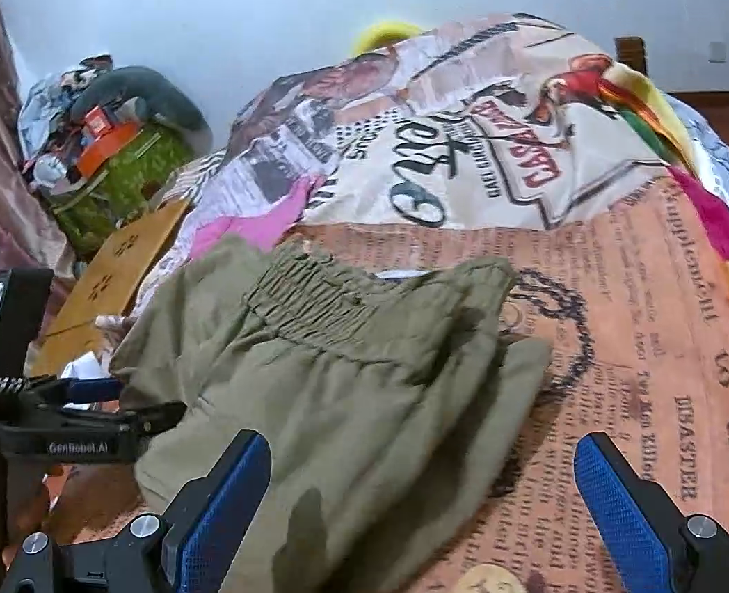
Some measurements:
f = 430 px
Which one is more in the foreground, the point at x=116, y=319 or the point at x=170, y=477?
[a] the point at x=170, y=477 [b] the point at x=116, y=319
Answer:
[a]
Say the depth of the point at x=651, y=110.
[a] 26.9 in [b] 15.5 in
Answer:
[b]
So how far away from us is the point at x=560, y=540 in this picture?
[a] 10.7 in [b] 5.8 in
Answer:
[b]
